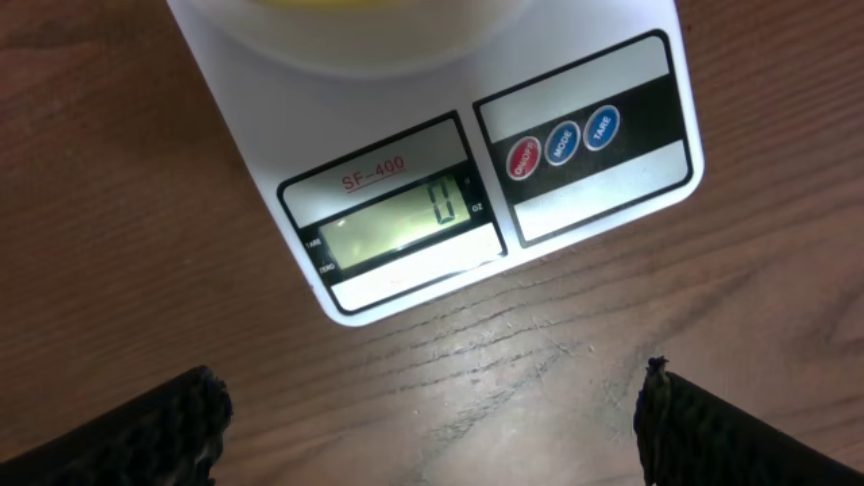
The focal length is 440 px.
**Question:** How far left or right should I steer the arm to line up with the scale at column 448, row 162? Answer in a sentence.
**Answer:** My estimate is 0.6cm right.

**Question:** what's the in-plane offset to the red button from the tool tip's line
Answer in a sentence.
**Answer:** Move 3.1cm right and 3.2cm up to align with the red button.

**Question:** How far forward until the jaws are level with the scale? Tell me briefly.
**Answer:** About 7.8cm, forward only.

